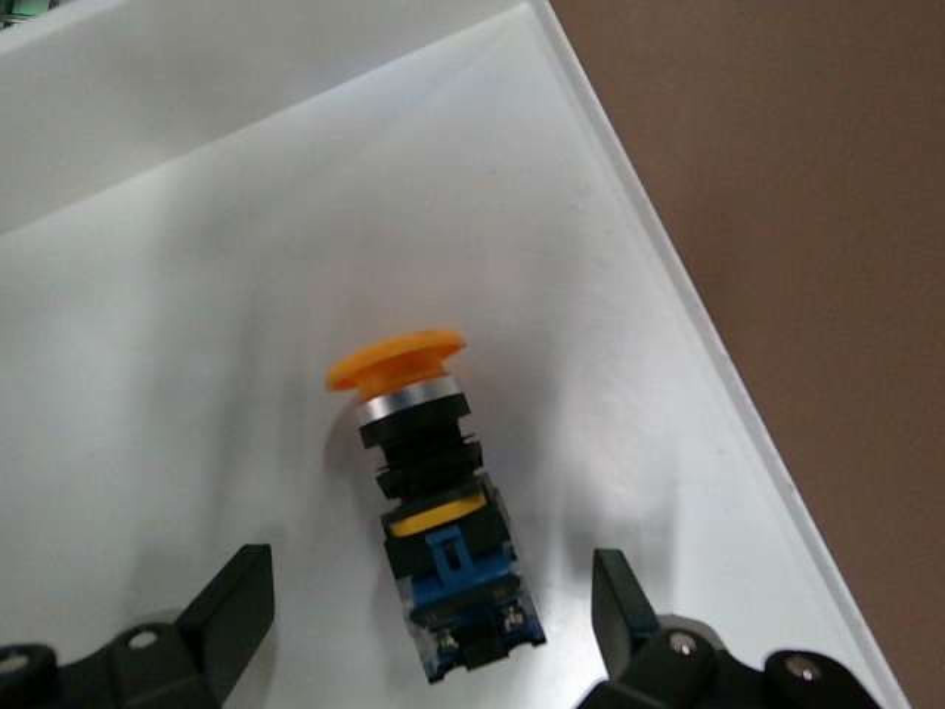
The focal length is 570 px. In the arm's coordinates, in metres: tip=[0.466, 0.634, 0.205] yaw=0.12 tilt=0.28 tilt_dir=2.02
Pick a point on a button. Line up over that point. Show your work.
Button: pixel (428, 502)
Spot straight below the gripper: (438, 564)
Offset right in the picture ~ 0.004 m
Offset up in the picture ~ 0.021 m
Picture right, in the arm's axes = (cos(yaw), sin(yaw)) = (cos(0.12), sin(0.12)) = (0.993, 0.120)
Picture up, in the arm's axes = (-sin(yaw), cos(yaw)) = (-0.120, 0.993)
Move = offset right * picture right + offset up * picture up = 0.004 * (0.993, 0.120) + 0.021 * (-0.120, 0.993) = (0.001, 0.021) m
Target = tip + move = (0.466, 0.634) + (0.001, 0.021) = (0.467, 0.655) m
Distance to move = sqrt(0.001**2 + 0.021**2) = 0.021 m
Lined up before the move (within 0.02 m)? 0.021 >= 0.02, so no
